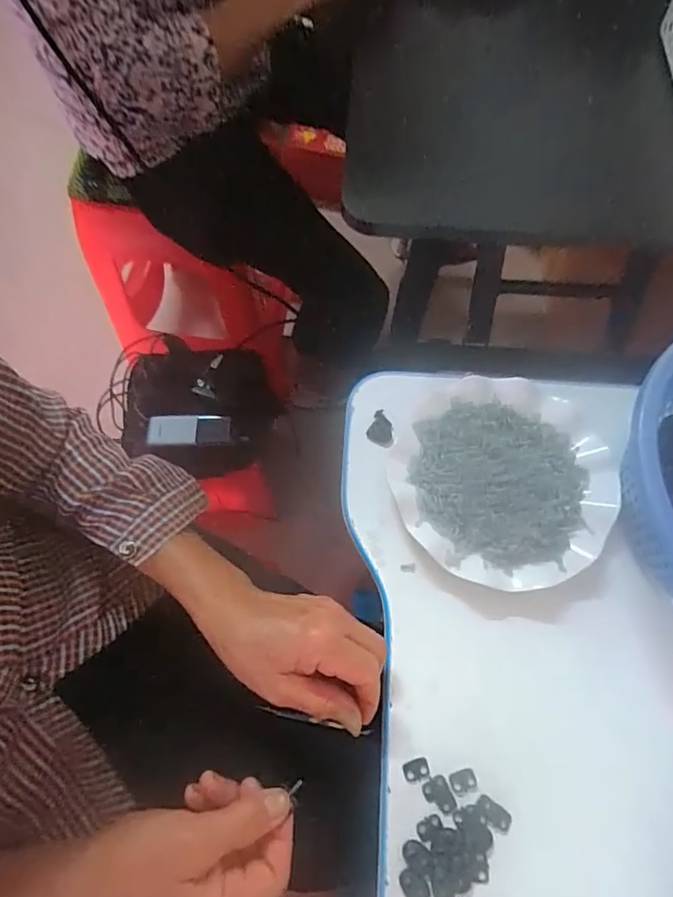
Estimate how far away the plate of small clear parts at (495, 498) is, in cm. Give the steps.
Edges: (387, 483), (621, 483)
True size ≈ 19.9 cm
Apparent size = 621 − 387 = 234 px
Focal length ≈ 510 px
Distance = focal length × true size ÷ apparent size = 510 × 19.9 ÷ 234 = 43.4 cm
